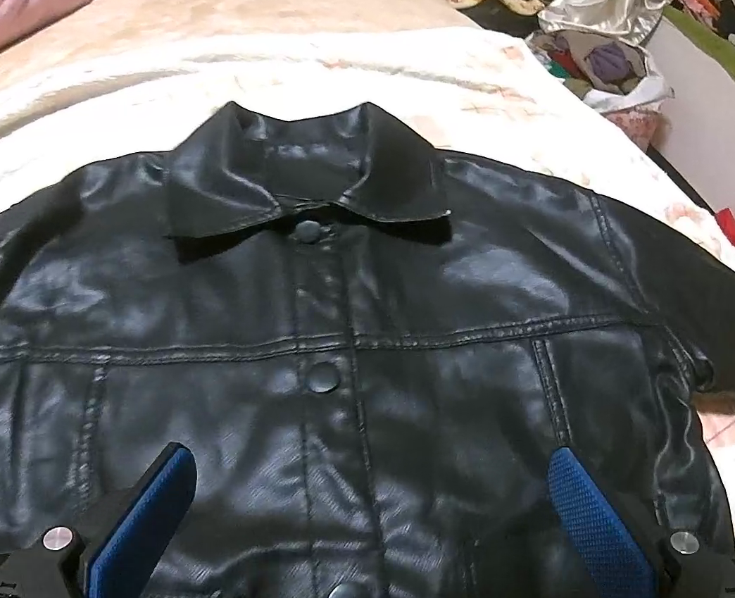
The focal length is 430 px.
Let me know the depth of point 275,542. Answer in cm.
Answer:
15.2 cm
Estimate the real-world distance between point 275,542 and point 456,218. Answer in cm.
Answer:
21.9 cm
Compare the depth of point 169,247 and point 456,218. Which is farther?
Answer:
point 456,218
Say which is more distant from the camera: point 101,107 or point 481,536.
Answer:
point 101,107
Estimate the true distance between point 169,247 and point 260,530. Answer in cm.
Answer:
16.9 cm
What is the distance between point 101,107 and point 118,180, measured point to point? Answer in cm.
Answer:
18.6 cm
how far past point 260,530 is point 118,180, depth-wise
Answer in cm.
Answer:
10.4 cm
